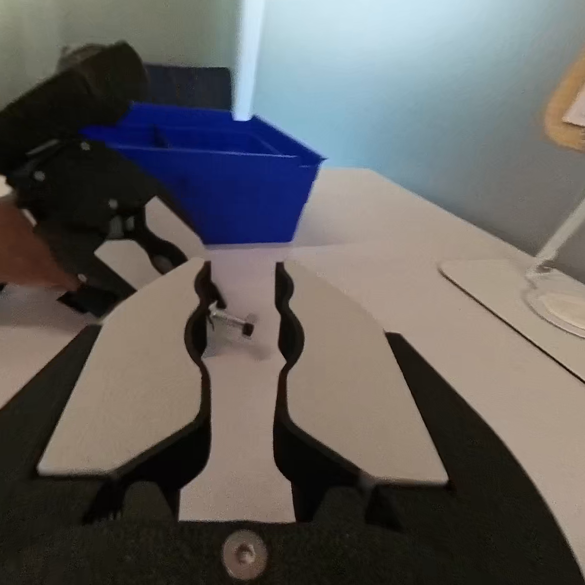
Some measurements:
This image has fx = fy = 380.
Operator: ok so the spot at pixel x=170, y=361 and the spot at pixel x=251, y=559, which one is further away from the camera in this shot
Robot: The spot at pixel x=170, y=361.
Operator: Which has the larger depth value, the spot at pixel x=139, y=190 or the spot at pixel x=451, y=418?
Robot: The spot at pixel x=139, y=190.
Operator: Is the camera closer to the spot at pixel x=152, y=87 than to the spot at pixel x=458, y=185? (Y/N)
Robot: N.
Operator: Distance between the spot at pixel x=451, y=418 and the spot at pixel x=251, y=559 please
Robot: About 44 millimeters.
